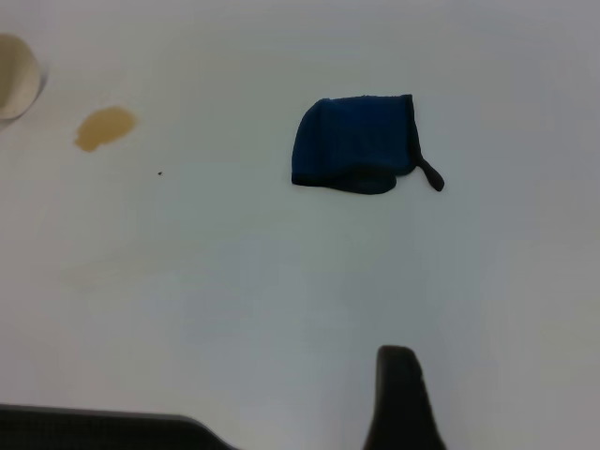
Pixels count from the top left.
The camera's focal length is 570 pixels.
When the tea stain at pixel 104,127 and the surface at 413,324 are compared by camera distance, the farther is the tea stain at pixel 104,127.
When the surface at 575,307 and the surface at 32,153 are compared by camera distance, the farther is the surface at 32,153.
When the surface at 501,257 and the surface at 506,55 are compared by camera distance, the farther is the surface at 506,55.
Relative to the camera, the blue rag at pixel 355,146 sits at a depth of 60 centimeters.
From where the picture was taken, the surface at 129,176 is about 60 centimeters away.
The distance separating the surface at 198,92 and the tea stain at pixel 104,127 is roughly 11 centimeters.
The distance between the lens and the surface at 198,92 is 66 centimeters.
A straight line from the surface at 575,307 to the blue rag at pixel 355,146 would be 26 centimeters long.
